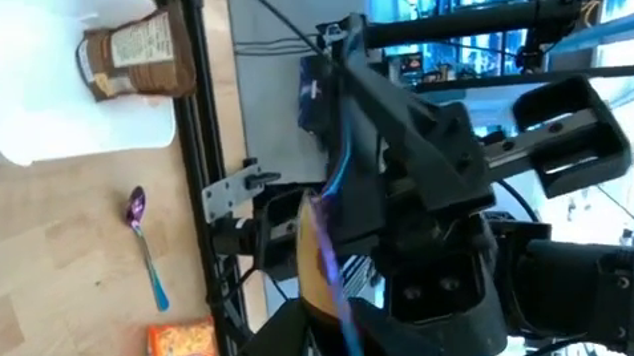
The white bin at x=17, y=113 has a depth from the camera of 37.1 cm.
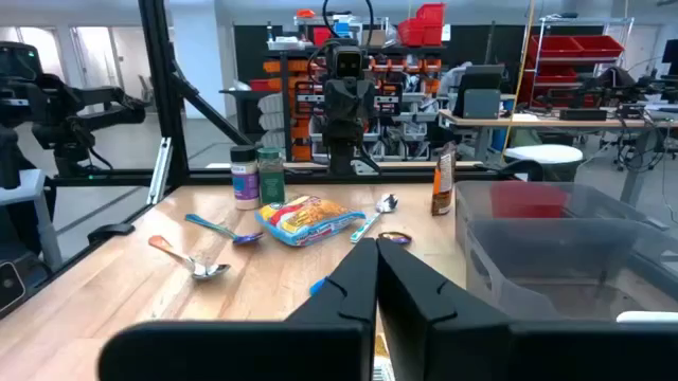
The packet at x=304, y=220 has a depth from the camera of 49.4 cm.
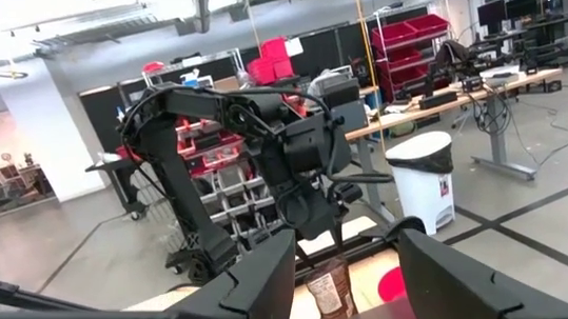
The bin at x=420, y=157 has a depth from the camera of 209.9 cm.
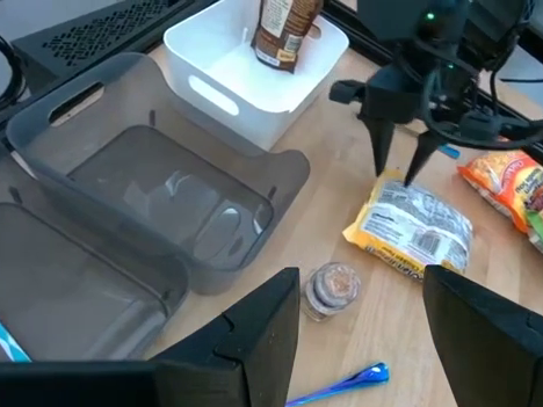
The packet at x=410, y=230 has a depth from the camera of 39.7 cm.
